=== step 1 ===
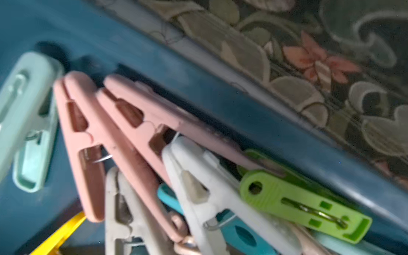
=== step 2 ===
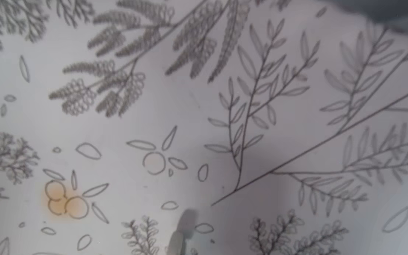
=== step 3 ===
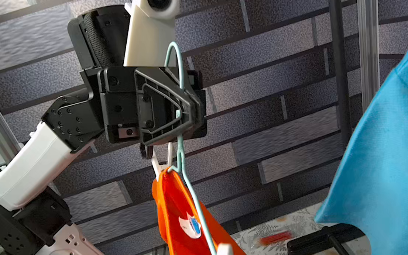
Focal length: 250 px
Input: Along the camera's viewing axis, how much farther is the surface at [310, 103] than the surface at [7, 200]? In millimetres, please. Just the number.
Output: 358
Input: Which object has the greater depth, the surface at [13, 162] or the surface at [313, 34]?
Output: surface at [313, 34]
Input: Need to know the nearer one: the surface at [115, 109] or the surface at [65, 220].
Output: surface at [115, 109]
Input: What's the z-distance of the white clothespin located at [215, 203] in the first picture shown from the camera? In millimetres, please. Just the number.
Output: 95
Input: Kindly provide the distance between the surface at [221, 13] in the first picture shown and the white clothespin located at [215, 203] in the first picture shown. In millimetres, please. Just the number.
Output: 68
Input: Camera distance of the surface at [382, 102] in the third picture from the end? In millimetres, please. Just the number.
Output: 87
